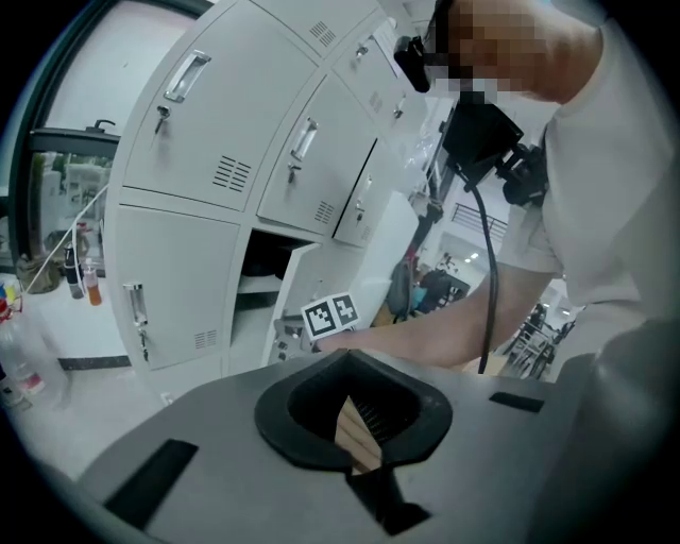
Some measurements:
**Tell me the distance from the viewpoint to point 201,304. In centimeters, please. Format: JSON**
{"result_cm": 32.8}

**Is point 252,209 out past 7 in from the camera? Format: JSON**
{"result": true}

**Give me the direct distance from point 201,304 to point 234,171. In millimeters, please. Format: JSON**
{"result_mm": 328}

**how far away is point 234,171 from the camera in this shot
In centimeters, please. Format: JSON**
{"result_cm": 26.6}

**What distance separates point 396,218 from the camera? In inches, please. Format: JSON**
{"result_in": 32.9}

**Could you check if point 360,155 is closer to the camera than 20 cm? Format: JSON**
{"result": false}

